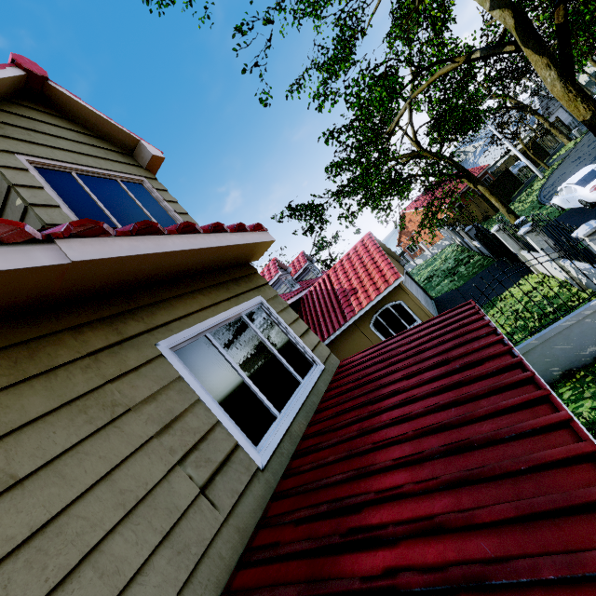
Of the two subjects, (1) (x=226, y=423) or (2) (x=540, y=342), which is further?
(2) (x=540, y=342)

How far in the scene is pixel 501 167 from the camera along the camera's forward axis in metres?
43.9

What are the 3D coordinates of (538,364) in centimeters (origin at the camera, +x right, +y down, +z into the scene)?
(543, 150, 672)

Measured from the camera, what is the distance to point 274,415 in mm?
3066

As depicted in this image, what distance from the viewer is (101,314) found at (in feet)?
7.98

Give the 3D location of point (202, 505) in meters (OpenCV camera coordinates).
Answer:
(-0.64, 1.39, 2.00)

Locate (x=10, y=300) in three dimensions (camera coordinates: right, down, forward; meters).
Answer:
(-1.80, 0.01, 1.87)

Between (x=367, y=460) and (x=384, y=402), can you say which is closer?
(x=367, y=460)

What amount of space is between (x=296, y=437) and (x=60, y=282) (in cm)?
241

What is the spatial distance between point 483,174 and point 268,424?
46445 millimetres

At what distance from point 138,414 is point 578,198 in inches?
741

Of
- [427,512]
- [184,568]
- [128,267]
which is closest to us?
[427,512]

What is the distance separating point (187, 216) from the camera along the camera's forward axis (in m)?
4.51

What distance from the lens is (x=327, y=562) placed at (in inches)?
61.0

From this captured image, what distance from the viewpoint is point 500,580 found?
106 centimetres

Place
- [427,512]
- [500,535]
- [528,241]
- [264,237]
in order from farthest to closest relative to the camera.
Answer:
1. [528,241]
2. [264,237]
3. [427,512]
4. [500,535]

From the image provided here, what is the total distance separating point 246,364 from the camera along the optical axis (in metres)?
3.30

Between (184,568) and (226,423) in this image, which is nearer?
(184,568)

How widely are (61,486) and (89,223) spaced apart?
179 cm

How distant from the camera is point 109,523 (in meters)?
1.62

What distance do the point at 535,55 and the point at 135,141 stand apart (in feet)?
33.6

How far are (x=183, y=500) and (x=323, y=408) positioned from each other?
70.0 inches

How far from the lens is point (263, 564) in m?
1.77
